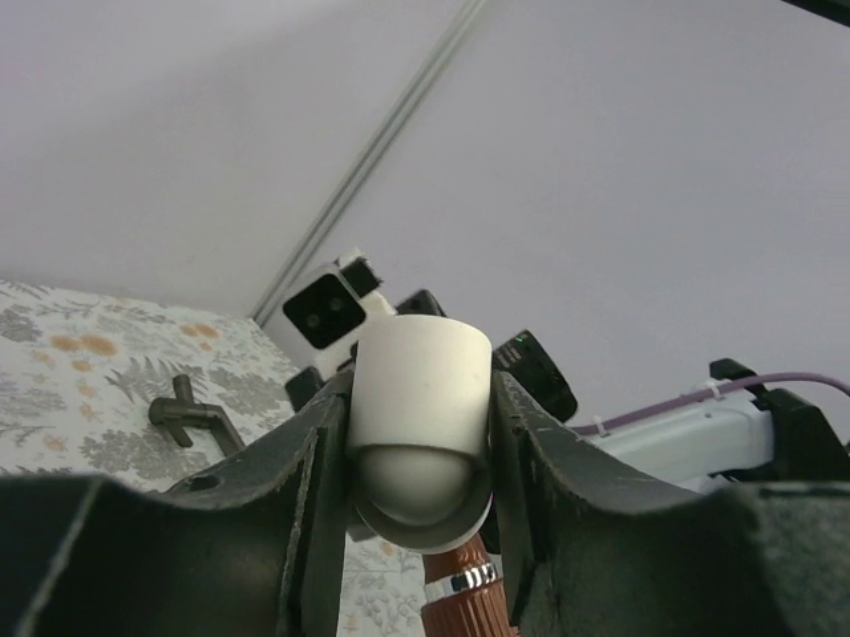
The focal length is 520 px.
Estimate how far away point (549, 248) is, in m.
0.85
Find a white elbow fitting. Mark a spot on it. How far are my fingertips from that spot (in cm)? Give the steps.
Where the fingertips would meet: pixel (425, 388), depth ~ 14.9 cm
White elbow fitting: pixel (420, 394), depth ~ 11.7 cm
Ahead = object depth - fingertip depth = 11.7 - 14.9 = -3.2 cm
Right of the fingertips ~ -0.1 cm
Down from the fingertips ~ -0.3 cm
Distance = sqrt(ahead**2 + right**2 + down**2) = sqrt((-3.2)**2 + (-0.1)**2 + (-0.3)**2) = 3.2 cm
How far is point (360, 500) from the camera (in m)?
0.12
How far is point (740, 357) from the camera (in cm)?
73.3
